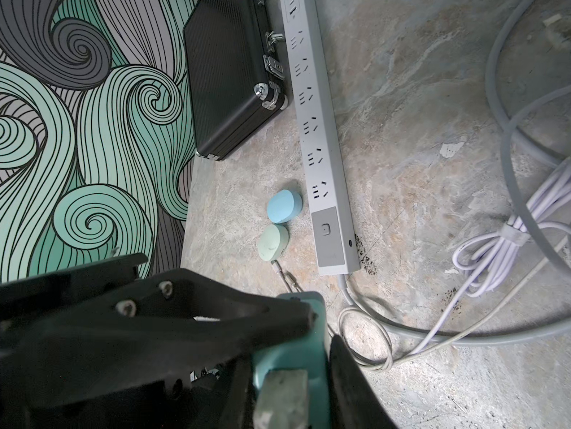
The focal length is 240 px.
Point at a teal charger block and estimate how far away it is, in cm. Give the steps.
Pixel: (302, 352)
Opposite edges: (252, 363), (326, 359)
Size in pixels = √((326 − 252)² + (363 − 359)²) = 74 px
Physical size ≈ 2.4 cm
Distance from the camera = focal length × physical size ÷ size in pixels = 240 × 2.4 ÷ 74 = 7.8 cm
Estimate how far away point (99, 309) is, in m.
0.08
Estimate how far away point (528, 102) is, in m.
0.21
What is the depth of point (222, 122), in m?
0.42
